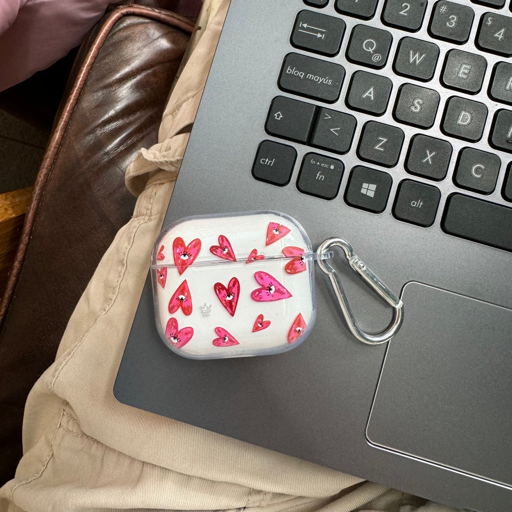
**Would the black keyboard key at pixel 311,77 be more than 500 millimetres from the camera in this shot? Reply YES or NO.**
NO

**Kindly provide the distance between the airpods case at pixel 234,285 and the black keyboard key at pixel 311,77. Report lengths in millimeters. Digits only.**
88

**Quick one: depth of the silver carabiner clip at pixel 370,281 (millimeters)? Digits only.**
271

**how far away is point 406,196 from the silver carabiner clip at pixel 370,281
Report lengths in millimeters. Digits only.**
37

